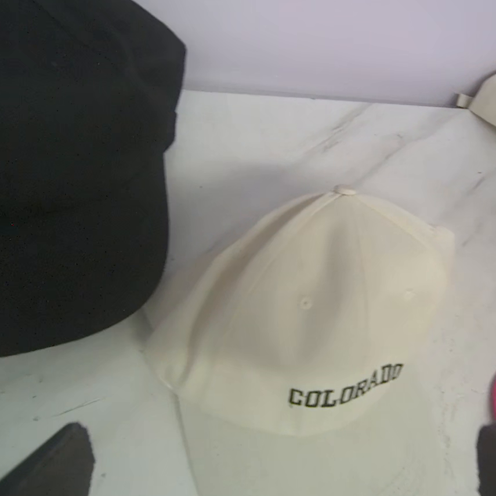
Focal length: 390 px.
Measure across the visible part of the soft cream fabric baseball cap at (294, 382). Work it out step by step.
Real size ≈ 20.4 cm
Endpoints: (157, 375), (420, 389)
Apparent size = √((420 − 157)² + (389 − 375)²) = 263 px
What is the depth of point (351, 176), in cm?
40.9
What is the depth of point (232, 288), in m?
0.230
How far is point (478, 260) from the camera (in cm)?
40.2
